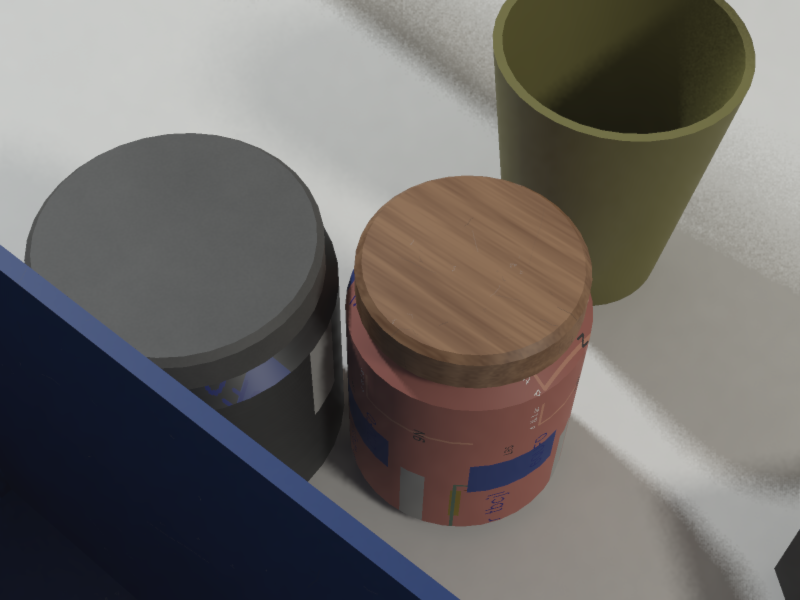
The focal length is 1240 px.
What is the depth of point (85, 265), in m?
0.335
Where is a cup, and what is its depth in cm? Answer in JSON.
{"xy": [618, 91], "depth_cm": 43.8}
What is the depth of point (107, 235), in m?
0.341
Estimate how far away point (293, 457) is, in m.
0.377
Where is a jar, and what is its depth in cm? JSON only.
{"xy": [209, 280], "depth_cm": 33.3}
